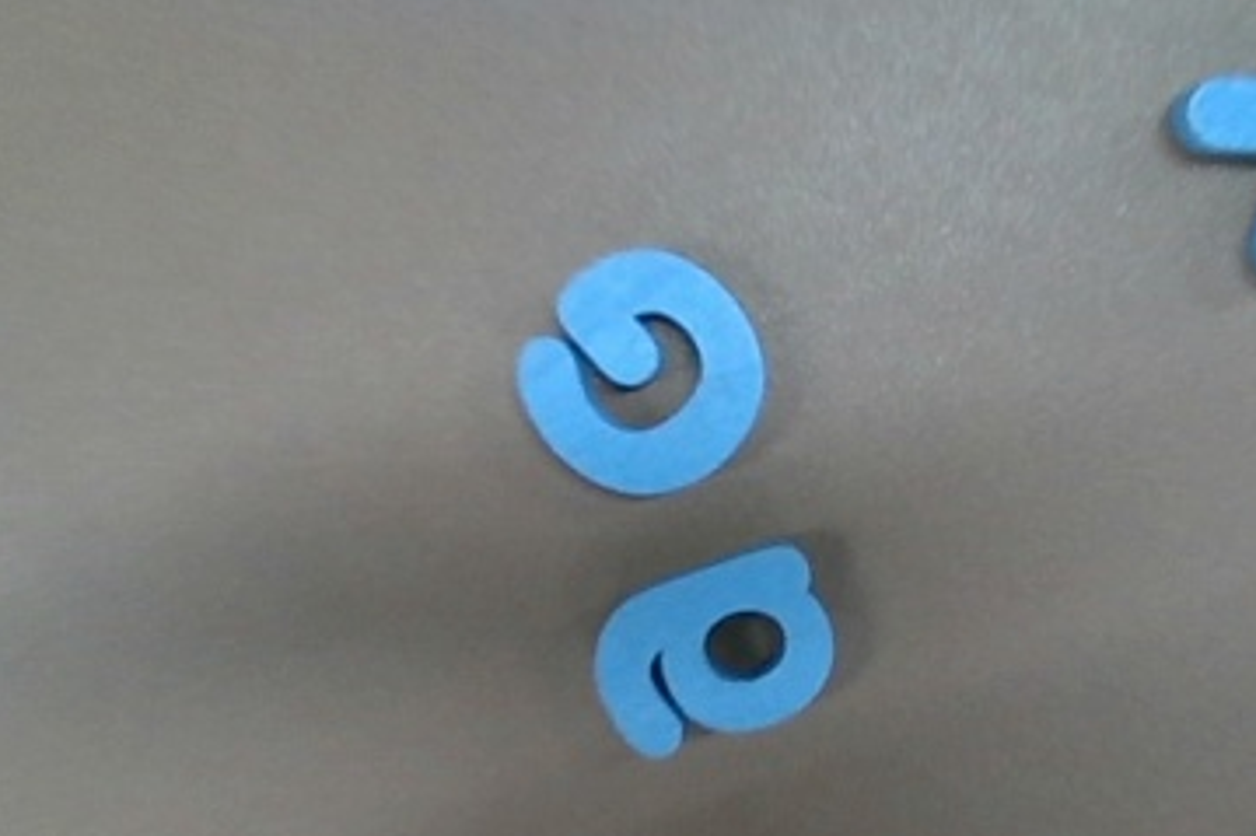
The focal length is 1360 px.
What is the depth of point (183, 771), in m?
0.20
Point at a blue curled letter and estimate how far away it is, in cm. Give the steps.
Location: (631, 285)
Opposite edges: (561, 292), (727, 457)
Size in pixels = sqrt((727 - 561)**2 + (457 - 292)**2) = 234 px
Real size ~ 3.1 cm
Distance from the camera = focal length * real size / size in pixels = 1360 * 3.1 / 234 = 18.0 cm
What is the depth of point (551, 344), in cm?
17.9
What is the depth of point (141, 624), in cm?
19.4
